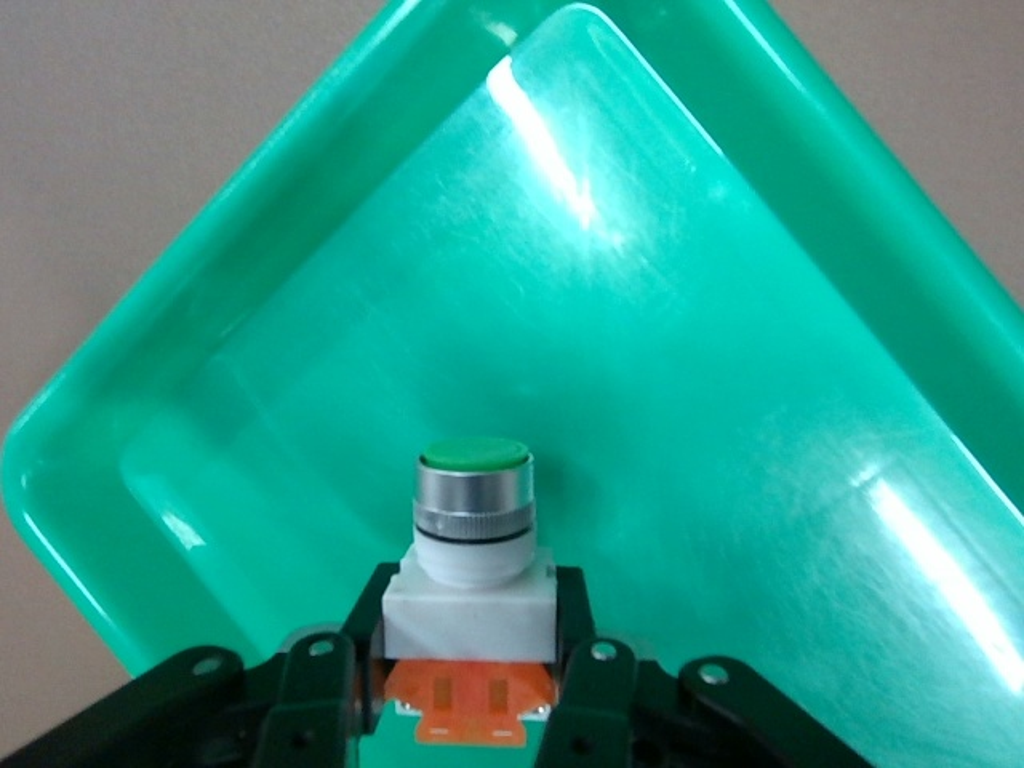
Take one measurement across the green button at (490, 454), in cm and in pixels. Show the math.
True size ≈ 2.4 cm
Edges: (423, 454), (528, 454)
Apparent size = 528 − 423 = 105 px
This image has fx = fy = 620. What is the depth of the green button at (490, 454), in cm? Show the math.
Distance = focal length × true size ÷ apparent size = 620 × 2.4 ÷ 105 = 14.2 cm
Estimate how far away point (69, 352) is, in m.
0.206
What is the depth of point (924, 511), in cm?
16.2
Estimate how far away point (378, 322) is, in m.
0.184
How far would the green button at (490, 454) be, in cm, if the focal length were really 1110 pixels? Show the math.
Distance = focal length × true size ÷ apparent size = 1110 × 2.4 ÷ 105 = 25.4 cm
